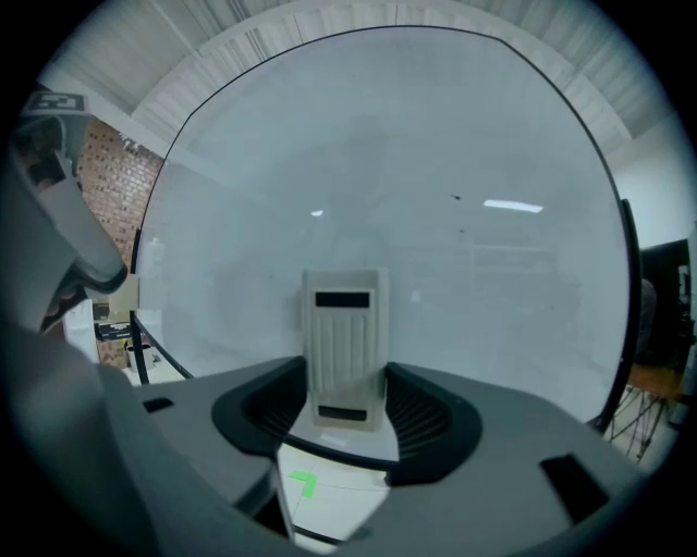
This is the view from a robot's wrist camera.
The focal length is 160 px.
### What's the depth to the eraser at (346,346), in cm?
8.3 centimetres.

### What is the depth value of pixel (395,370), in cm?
7.6 centimetres.

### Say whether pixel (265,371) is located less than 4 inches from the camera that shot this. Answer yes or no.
Yes.

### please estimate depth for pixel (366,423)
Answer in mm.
82 millimetres.

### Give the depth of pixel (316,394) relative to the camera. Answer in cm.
8.5 centimetres.

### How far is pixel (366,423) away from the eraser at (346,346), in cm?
5.7 centimetres.

